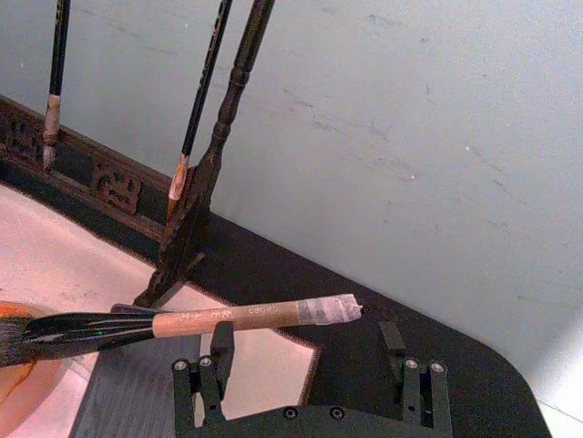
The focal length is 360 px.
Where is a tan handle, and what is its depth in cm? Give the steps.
Location: (271, 315)
Endpoints: (152, 325), (298, 313)
Apparent size = √((298 − 152)² + (325 − 313)²) = 146 px
Real size ≈ 8.1 cm
Depth = focal length × real size / apparent size = 360 × 8.1 / 146 = 20.0 cm
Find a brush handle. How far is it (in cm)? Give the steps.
Location: (322, 310)
Endpoints: (153, 328), (360, 307)
Apparent size = √((360 − 153)² + (328 − 307)²) = 208 px
Real size ≈ 11.3 cm
Depth = focal length × real size / apparent size = 360 × 11.3 / 208 = 19.6 cm
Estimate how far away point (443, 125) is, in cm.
38.1
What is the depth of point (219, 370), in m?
0.138
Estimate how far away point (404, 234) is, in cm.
43.5
